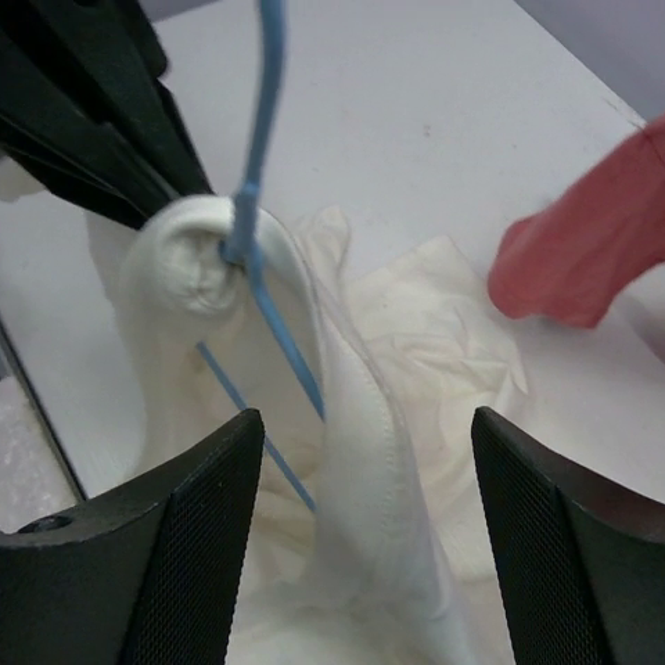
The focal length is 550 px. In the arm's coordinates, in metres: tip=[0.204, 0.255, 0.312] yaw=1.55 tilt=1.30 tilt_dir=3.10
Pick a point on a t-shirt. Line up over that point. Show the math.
T-shirt: pixel (383, 457)
Where the gripper would land: (367, 406)
Gap right in the picture ≈ 0.005 m
Gap up in the picture ≈ -0.013 m
Picture right, in the arm's axes = (cos(yaw), sin(yaw)) = (cos(1.55), sin(1.55)) = (0.021, 1.000)
Picture up, in the arm's axes = (-sin(yaw), cos(yaw)) = (-1.000, 0.021)
Move = gap right * picture right + gap up * picture up = 0.005 * (0.021, 1.000) + (-0.013) * (-1.000, 0.021) = (0.013, 0.005) m
Target = tip + move = (0.204, 0.255) + (0.013, 0.005) = (0.217, 0.260) m
Length of the move = sqrt(0.013^2 + 0.005^2) = 0.014 m
Already lined up (within 0.02 m)? 0.014 < 0.02, so yes
